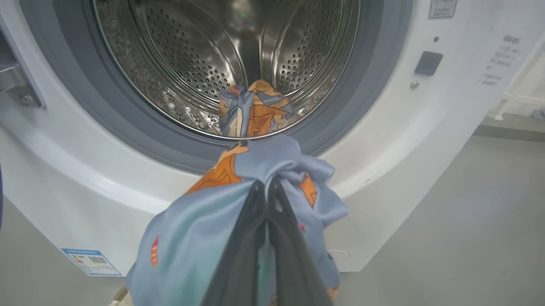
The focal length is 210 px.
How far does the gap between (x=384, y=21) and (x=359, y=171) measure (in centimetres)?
17.5

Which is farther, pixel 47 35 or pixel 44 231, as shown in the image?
pixel 44 231

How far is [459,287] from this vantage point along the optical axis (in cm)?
46.1

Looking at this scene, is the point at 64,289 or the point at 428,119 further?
the point at 64,289

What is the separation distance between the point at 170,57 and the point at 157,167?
34.4 centimetres

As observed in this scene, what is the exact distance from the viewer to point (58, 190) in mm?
242

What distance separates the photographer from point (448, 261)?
51.3 cm

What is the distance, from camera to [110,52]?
0.242m

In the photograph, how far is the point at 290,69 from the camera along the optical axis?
53.3 cm

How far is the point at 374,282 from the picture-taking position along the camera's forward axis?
0.460 m

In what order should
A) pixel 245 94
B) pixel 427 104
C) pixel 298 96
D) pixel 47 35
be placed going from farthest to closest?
pixel 298 96, pixel 245 94, pixel 427 104, pixel 47 35

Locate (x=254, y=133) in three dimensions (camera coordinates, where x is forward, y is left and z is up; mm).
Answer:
(387, 29, 27)

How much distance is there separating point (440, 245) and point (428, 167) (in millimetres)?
460

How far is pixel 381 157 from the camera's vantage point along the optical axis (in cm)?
26.3

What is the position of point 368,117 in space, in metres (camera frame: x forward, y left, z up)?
(0.237, -0.113, 0.035)

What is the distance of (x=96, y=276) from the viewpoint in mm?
389

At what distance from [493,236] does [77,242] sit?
3.380 feet

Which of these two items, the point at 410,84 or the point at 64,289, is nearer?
the point at 410,84

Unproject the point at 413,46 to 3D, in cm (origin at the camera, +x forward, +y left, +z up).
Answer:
(19.2, -13.7, 9.7)

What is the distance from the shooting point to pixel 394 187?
28.5 centimetres

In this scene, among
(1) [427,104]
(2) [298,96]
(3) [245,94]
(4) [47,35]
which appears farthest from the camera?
(2) [298,96]

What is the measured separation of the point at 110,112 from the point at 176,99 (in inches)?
12.64

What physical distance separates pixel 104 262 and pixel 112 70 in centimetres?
33.1
